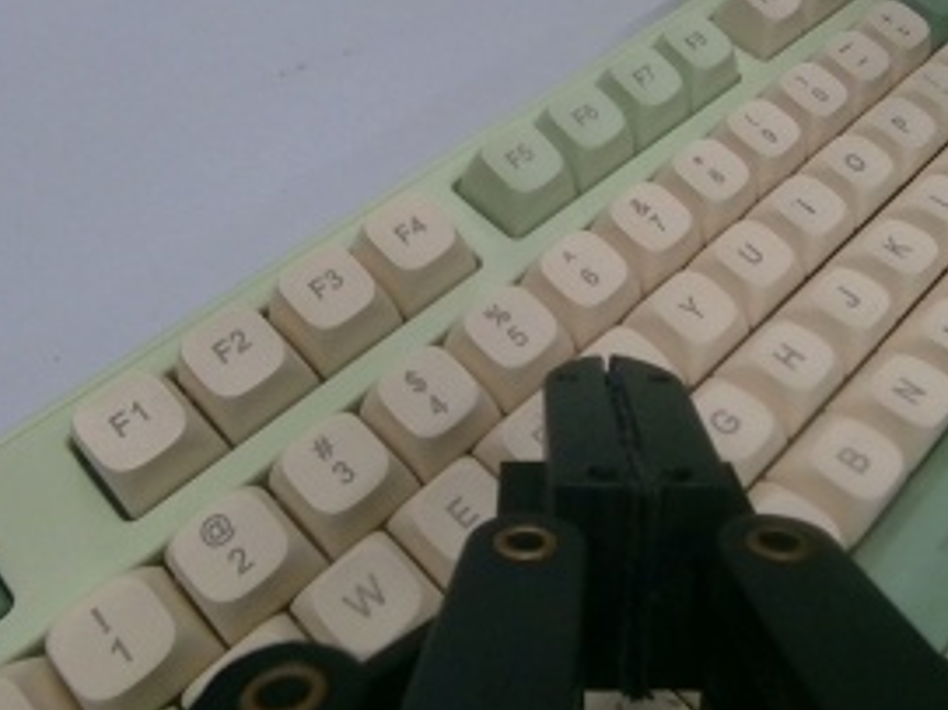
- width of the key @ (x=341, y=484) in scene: 1.7 cm.
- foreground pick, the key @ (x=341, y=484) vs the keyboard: The key.
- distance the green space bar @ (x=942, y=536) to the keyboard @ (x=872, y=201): 7.6 cm.
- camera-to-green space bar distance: 11.9 cm.
